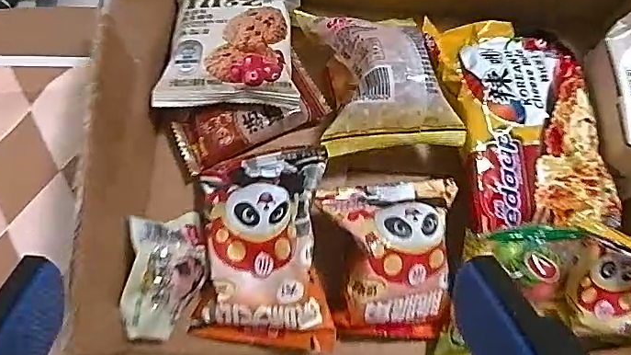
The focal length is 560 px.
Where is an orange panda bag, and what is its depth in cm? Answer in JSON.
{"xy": [264, 299], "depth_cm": 27.6}
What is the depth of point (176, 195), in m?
0.330
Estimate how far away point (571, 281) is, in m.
0.270
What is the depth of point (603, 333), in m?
0.262
